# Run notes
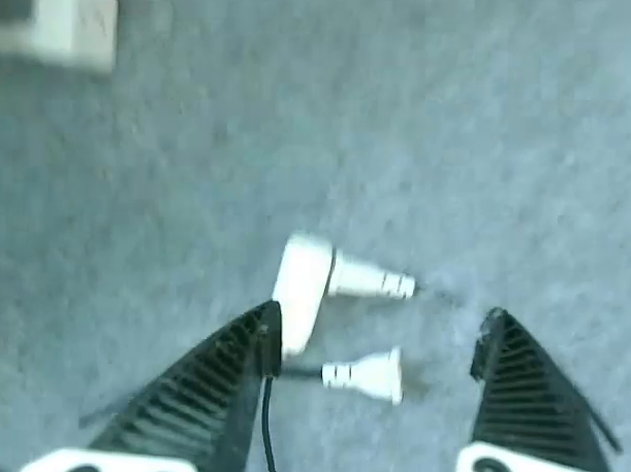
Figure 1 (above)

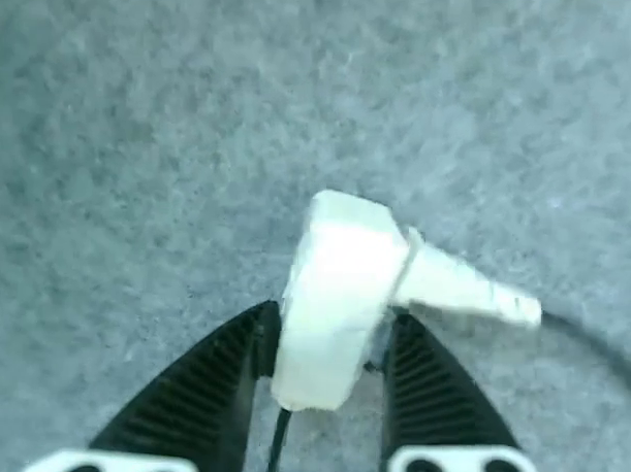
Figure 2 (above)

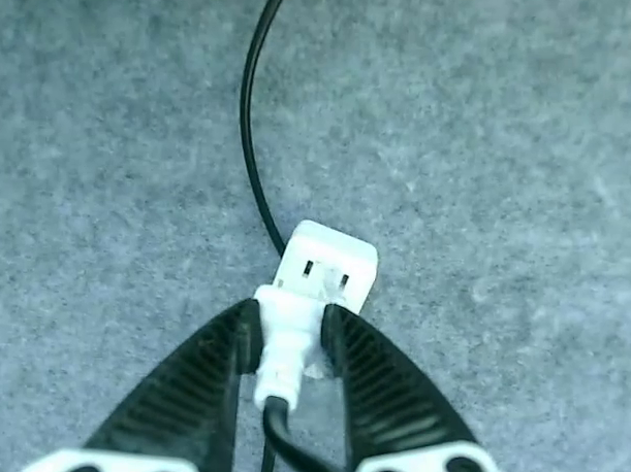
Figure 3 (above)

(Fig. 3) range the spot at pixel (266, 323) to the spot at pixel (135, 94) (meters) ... 0.097
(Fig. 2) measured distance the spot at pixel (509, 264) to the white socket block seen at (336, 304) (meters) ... 0.052
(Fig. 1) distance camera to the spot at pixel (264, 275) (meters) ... 0.234
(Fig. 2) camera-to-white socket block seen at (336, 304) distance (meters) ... 0.110
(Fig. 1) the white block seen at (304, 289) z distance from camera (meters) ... 0.220
